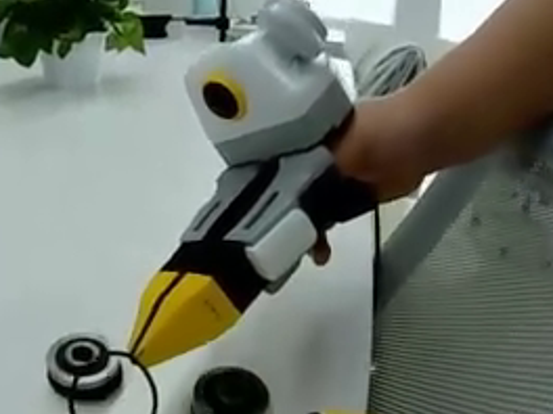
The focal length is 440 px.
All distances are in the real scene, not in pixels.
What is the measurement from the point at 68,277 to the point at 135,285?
0.175ft

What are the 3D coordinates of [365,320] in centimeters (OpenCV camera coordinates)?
(7.2, 8.5, 33.0)

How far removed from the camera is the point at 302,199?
20.6 centimetres

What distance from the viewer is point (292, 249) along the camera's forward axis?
200 millimetres

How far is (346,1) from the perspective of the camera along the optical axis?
496.6 centimetres

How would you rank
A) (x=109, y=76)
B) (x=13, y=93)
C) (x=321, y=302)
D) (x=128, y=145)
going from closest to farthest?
(x=321, y=302) → (x=128, y=145) → (x=13, y=93) → (x=109, y=76)

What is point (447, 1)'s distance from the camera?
4832mm

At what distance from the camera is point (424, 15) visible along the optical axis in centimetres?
495.7

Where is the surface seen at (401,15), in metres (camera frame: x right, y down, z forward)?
(1.674, -2.277, 4.990)

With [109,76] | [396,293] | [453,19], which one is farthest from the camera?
[453,19]

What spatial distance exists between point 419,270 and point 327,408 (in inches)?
6.68

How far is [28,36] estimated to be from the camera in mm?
735

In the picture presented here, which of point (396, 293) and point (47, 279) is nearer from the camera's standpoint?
point (47, 279)

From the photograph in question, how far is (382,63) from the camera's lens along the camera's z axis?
1.159 meters

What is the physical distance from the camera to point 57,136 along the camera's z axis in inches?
22.90

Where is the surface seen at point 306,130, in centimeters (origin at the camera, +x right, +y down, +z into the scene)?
(1.6, -3.7, 21.5)

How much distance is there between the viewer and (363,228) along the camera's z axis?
0.462m

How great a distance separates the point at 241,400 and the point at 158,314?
74 millimetres

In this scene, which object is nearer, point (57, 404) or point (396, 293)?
point (57, 404)

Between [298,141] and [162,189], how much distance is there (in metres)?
0.284

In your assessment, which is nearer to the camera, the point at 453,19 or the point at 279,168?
the point at 279,168

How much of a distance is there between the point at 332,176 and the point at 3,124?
623 mm

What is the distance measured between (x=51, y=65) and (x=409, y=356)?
857 mm
